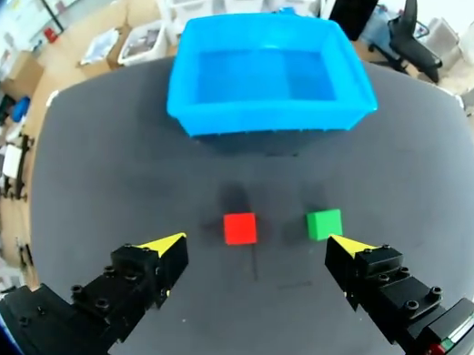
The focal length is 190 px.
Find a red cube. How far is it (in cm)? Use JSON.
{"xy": [239, 227], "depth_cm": 18.4}
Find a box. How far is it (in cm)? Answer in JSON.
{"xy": [270, 76], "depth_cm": 26.2}
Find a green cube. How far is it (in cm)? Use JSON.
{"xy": [323, 223], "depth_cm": 19.0}
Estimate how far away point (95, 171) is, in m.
0.21
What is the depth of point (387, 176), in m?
0.24
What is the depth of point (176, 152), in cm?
22.7
